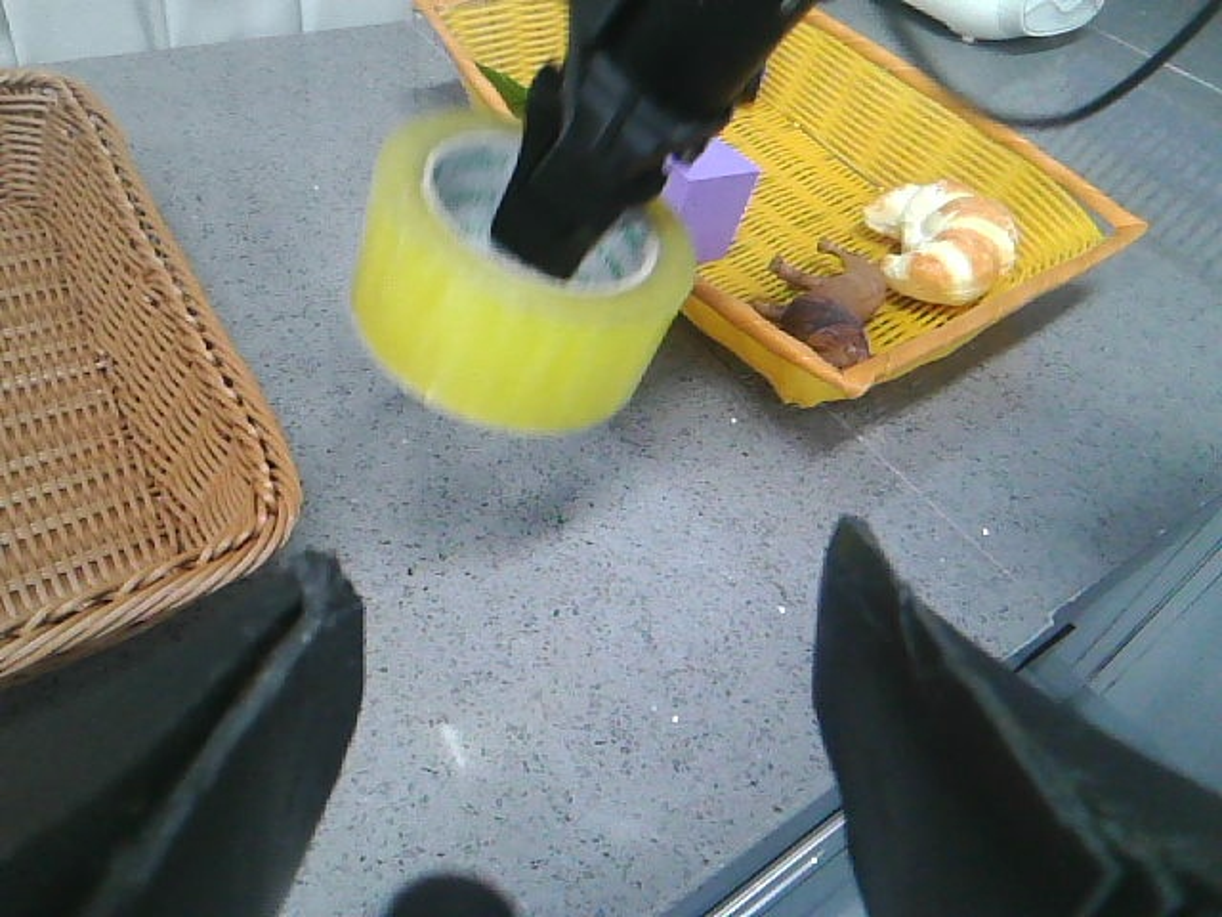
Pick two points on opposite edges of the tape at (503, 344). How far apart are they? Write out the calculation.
Actual size: about 10.1 cm
Opposite edges: (367, 209), (650, 360)
Size in pixels = sqrt((650 - 367)^2 + (360 - 209)^2) = 321 px
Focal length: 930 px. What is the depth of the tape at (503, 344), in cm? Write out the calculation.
Distance from the camera = focal length * actual size / size in pixels = 930 * 10.1 / 321 = 29.3 cm
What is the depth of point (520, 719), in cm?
34.3
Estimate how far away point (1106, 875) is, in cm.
6.3
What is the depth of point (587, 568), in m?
0.395
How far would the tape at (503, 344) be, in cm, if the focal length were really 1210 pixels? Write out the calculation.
Distance from the camera = focal length * actual size / size in pixels = 1210 * 10.1 / 321 = 38.1 cm
